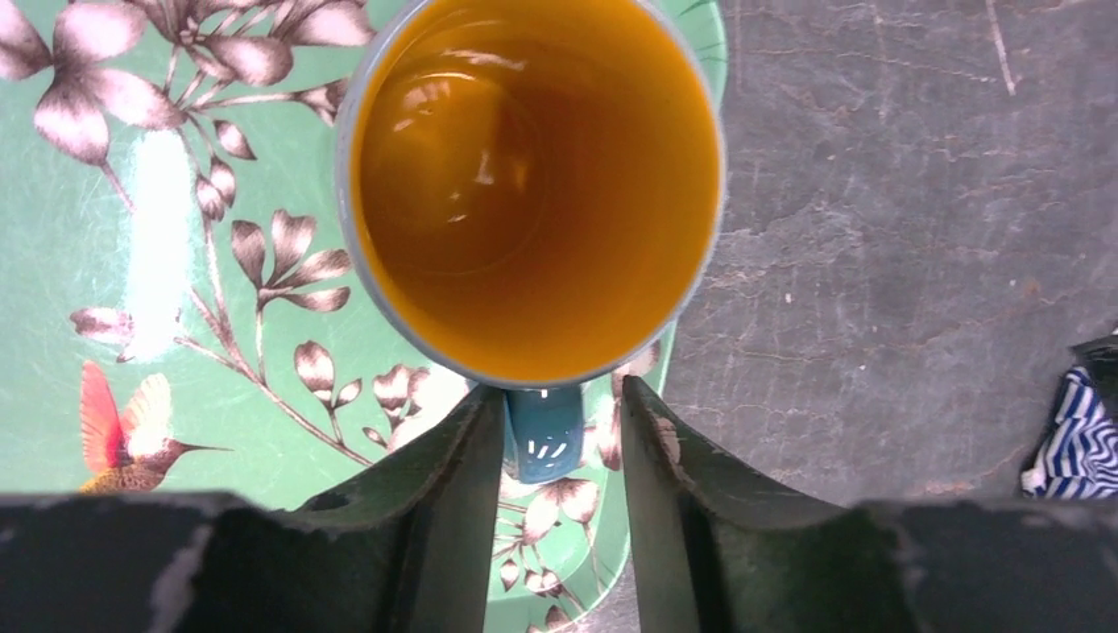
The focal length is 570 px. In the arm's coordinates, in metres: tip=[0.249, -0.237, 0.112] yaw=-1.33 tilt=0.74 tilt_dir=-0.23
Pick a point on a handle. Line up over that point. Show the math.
Handle: pixel (543, 442)
Going straight down, the gripper lands at: (560, 389)
Gap right in the picture ≈ -0.006 m
Gap up in the picture ≈ -0.012 m
Picture right, in the arm's axes = (cos(yaw), sin(yaw)) = (cos(-1.33), sin(-1.33)) = (0.238, -0.971)
Picture up, in the arm's axes = (-sin(yaw), cos(yaw)) = (0.971, 0.238)
Move = gap right × picture right + gap up × picture up = -0.006 × (0.238, -0.971) + (-0.012) × (0.971, 0.238) = (-0.013, 0.003) m
New position = tip + move = (0.249, -0.237) + (-0.013, 0.003) = (0.236, -0.234) m
Length of the move = √((-0.013)² + 0.003²) = 0.013 m
Lined up to begin with (within 0.02 m)? 0.013 < 0.02, so yes
